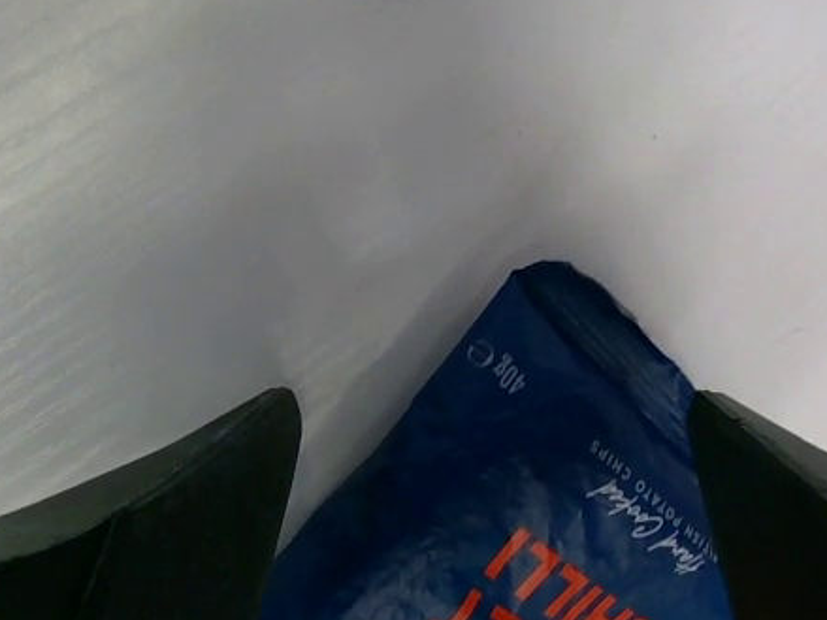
1. Could you estimate how far the blue chips bag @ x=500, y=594 is from the fingertips of the gripper in centimeters? Leave out the unit.
4.2
